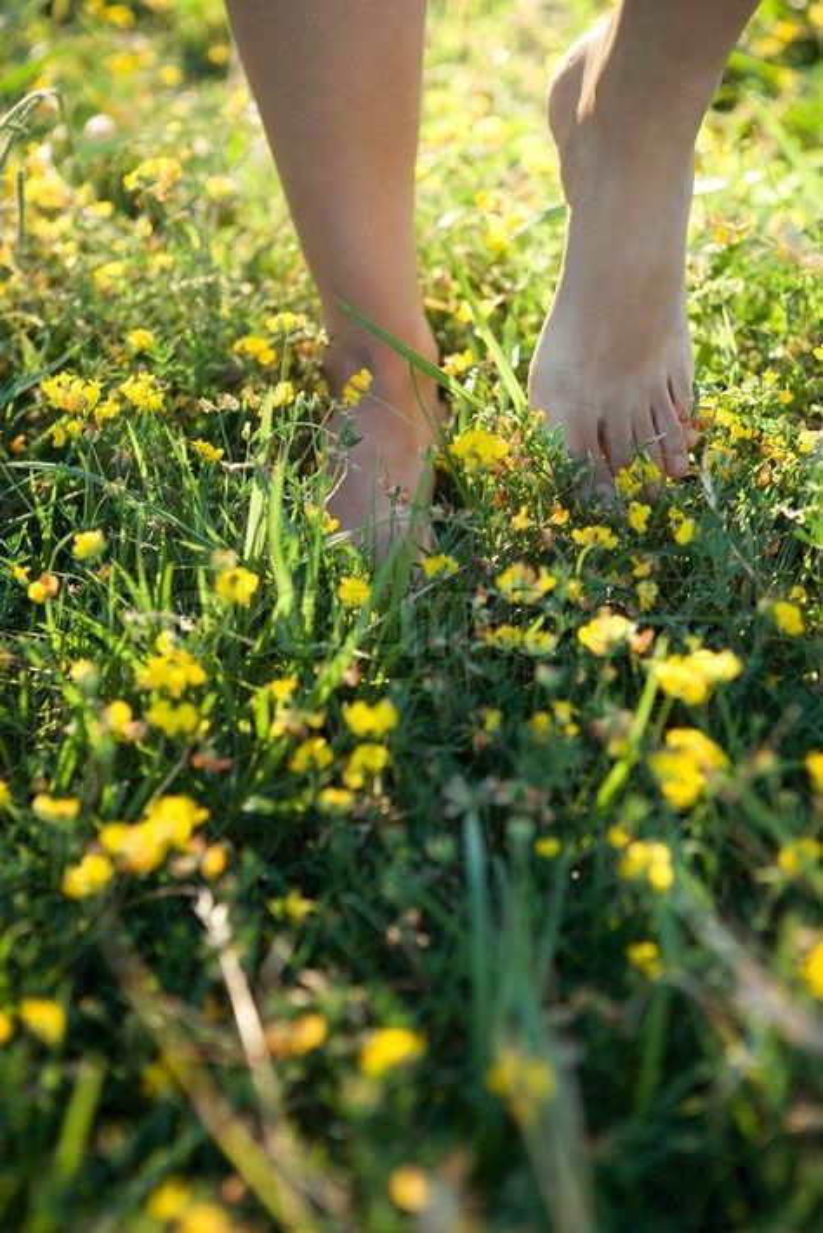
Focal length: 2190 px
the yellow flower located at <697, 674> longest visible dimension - 1.3 inches
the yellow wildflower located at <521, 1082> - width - 0.9 inches
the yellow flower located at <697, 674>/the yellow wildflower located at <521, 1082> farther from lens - the yellow flower
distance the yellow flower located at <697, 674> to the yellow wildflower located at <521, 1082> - 8.4 inches
